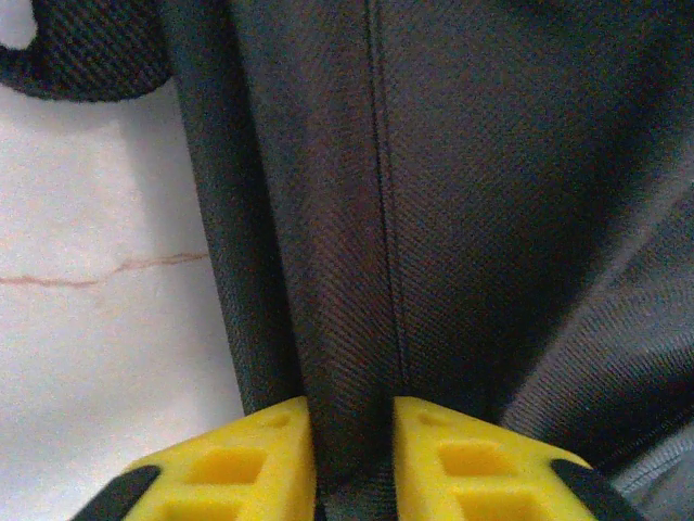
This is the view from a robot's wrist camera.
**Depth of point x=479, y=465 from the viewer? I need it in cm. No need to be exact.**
About 7 centimeters

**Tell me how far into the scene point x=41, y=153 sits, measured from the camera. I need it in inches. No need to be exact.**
About 3 inches

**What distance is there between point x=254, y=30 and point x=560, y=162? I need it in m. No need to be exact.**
About 0.08 meters

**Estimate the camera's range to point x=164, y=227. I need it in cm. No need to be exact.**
About 9 centimeters

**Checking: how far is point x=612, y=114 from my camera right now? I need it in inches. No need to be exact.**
About 4 inches

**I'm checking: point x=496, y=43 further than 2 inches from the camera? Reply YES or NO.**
YES

